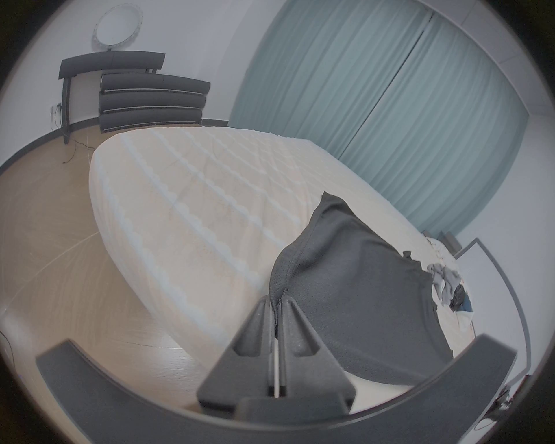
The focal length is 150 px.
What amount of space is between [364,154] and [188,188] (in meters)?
1.63

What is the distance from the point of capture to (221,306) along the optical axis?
0.451 ft

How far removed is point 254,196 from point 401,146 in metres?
1.65

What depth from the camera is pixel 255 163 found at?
37.8 centimetres

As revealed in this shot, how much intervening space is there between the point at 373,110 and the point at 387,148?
398mm

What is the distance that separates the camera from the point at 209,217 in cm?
20.5

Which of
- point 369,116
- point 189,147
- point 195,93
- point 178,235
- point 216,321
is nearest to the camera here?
point 216,321

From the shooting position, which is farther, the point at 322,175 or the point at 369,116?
the point at 369,116

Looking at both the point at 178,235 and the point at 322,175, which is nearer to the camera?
the point at 178,235

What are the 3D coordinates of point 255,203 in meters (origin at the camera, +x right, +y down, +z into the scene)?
(-0.038, -0.032, 0.266)

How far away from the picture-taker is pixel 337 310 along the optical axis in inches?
7.06

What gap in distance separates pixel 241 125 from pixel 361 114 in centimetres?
151.8

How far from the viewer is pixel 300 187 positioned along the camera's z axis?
38.6 centimetres

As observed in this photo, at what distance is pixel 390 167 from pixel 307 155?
111.9 centimetres

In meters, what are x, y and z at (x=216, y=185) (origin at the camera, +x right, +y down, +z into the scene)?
(-0.109, -0.067, 0.256)

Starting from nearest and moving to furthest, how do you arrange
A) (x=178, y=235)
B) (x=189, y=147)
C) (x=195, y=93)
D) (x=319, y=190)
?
(x=178, y=235)
(x=189, y=147)
(x=319, y=190)
(x=195, y=93)

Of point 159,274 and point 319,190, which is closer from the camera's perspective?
point 159,274

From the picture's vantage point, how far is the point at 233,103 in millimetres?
1751

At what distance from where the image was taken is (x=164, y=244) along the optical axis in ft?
0.49

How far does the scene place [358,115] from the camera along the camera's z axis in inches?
46.03

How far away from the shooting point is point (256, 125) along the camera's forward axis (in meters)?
1.75

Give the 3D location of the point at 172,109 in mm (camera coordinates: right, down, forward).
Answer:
(-1148, -1233, 1179)

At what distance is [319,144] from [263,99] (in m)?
0.94
